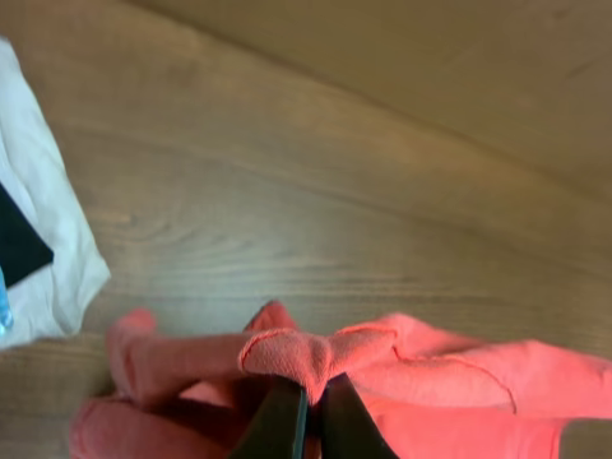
Give me the range from the camera to the surface at 320,235. Report lengths in millimetres.
Answer: Approximately 530 mm
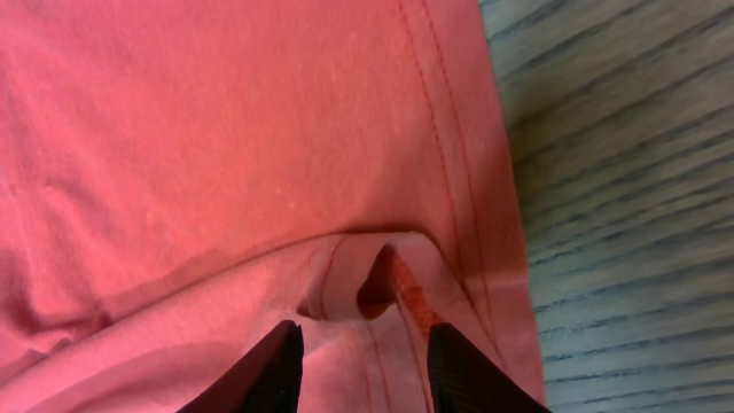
Give me the range from the camera to the surface at 445,234. Report lengths in millimetres.
Answer: Approximately 113 mm
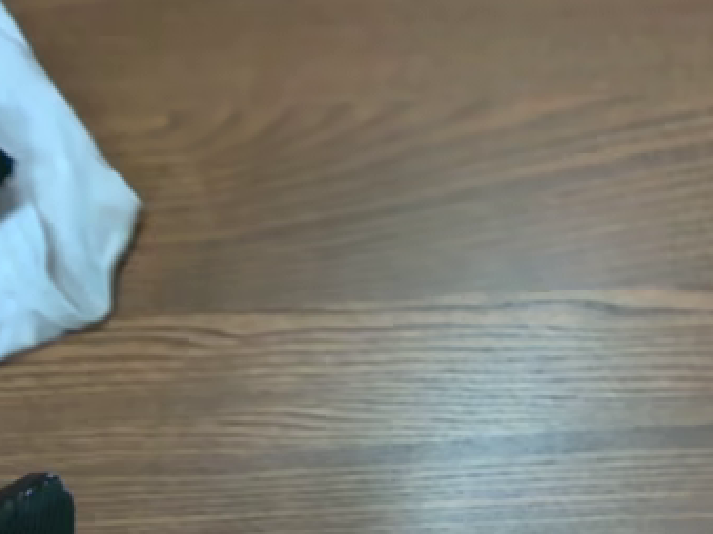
Give me the range from the camera to the surface at 541,482. Report lengths in millimetres.
Answer: Approximately 316 mm
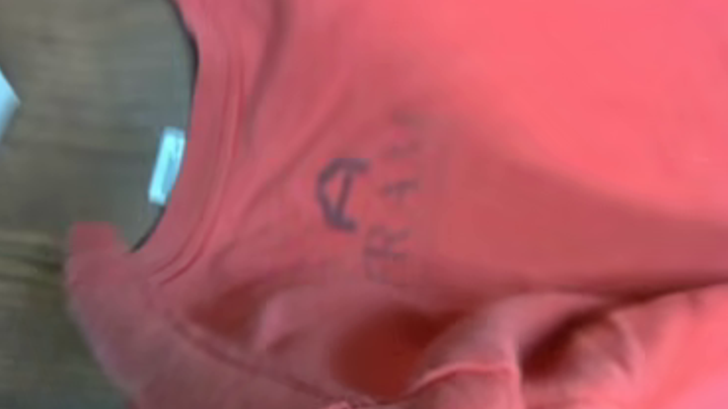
Give me the range from the camera to the surface at 310,101. Report lengths in millimetres.
Answer: Approximately 322 mm
